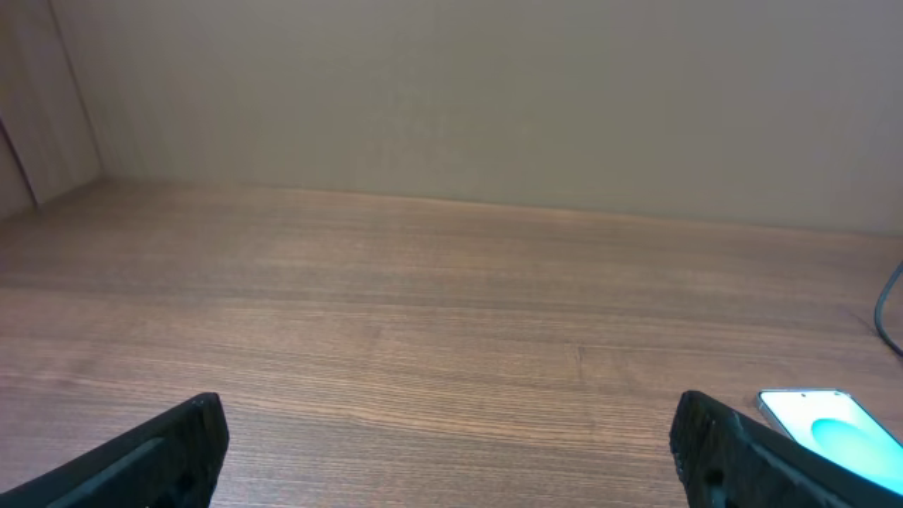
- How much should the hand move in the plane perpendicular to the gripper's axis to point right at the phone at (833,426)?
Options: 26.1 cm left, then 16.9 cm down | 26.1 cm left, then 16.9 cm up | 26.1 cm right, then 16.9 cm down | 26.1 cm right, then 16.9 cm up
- 26.1 cm right, then 16.9 cm down
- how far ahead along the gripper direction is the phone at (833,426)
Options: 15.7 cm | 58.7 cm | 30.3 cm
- 15.7 cm
